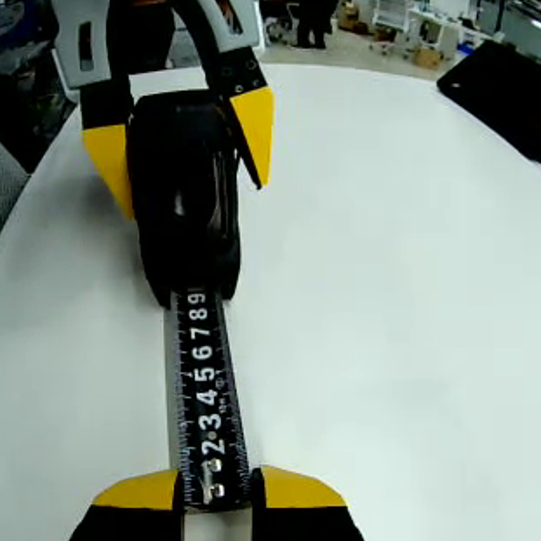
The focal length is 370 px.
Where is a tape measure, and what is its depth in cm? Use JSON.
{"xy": [209, 421], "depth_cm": 12.8}
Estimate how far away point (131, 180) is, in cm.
15.9
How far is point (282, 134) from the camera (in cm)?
29.6
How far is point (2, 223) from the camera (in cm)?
26.7
